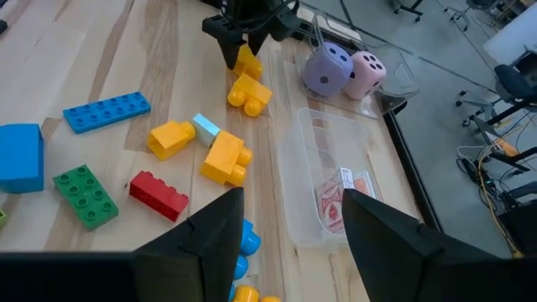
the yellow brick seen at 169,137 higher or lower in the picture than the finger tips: higher
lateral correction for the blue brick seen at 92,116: left
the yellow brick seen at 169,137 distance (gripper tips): 0.27 m
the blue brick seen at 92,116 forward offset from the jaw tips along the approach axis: 0.23 m
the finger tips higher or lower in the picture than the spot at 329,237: higher
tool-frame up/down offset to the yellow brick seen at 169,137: 0.05 m down
